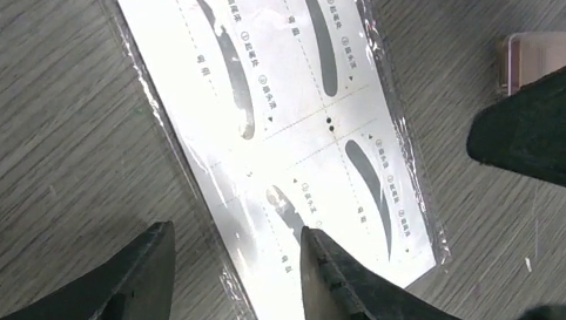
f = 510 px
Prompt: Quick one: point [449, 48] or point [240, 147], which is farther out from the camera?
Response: Point [449, 48].

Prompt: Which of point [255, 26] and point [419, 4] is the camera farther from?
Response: Point [419, 4].

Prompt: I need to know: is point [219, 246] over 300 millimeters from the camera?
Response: No.

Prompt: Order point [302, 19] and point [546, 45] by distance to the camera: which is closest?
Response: Point [302, 19].

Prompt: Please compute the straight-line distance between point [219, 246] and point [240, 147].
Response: Roughly 34 millimeters.

